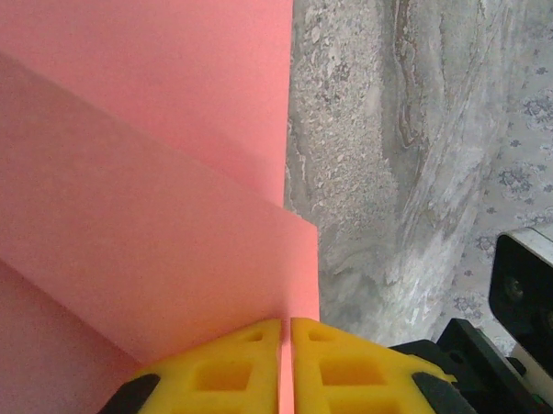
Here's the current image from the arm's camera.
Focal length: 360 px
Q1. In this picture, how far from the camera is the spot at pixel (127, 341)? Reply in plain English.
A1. The distance from the camera to the spot at pixel (127, 341) is 7.2 cm.

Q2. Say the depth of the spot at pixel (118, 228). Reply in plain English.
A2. Measured from the camera, the spot at pixel (118, 228) is 6.9 cm away.

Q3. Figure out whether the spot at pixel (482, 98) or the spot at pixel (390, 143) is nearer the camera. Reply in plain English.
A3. Between the spot at pixel (482, 98) and the spot at pixel (390, 143), the nearer to the camera turns out to be the spot at pixel (390, 143).

